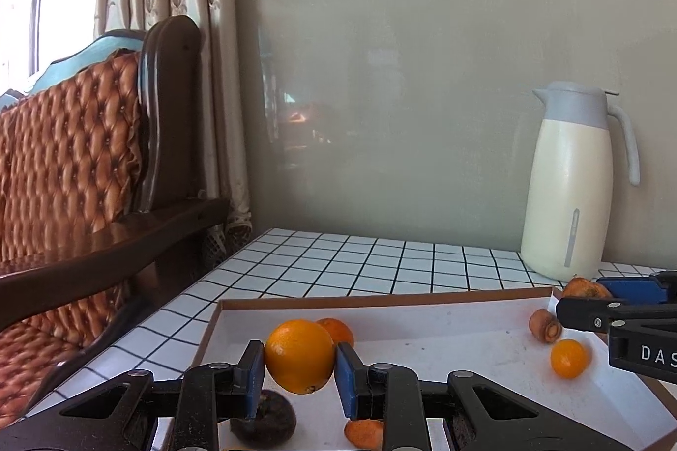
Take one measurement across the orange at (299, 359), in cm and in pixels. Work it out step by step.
Actual span ≈ 3.1 cm
Opposite edges: (299, 320), (299, 394)
Span in pixels = 394 - 320 = 74 px
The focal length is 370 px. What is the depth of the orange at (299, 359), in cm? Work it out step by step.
Distance from the camera = focal length * actual span / span in pixels = 370 * 3.1 / 74 = 15.5 cm
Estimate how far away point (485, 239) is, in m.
0.580
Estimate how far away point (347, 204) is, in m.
0.652
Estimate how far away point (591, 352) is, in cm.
24.6
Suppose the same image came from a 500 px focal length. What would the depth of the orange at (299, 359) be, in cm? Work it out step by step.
Distance from the camera = focal length * actual span / span in pixels = 500 * 3.1 / 74 = 20.9 cm
